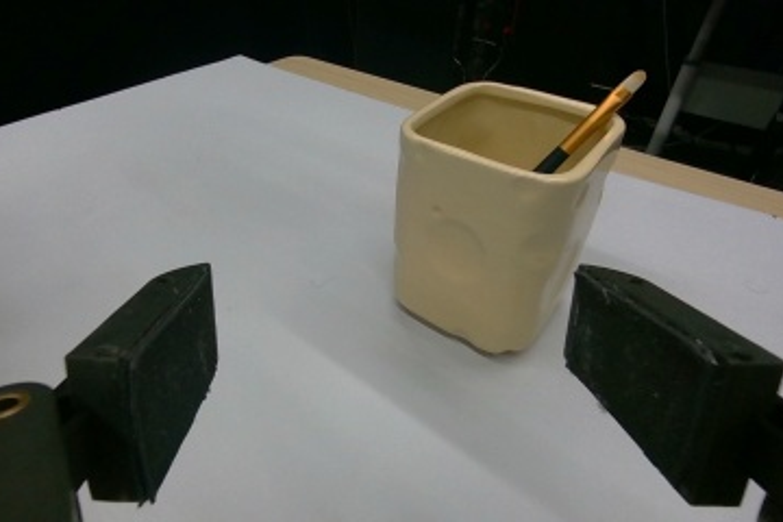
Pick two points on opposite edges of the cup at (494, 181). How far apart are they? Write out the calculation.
Real size ≈ 12.9 cm
Edge pixels: (442, 329), (527, 89)
Size in the image = √((527 - 442)² + (329 - 89)²) = 255 px
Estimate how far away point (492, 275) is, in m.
0.208
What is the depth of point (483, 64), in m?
1.945
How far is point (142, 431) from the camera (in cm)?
6.5
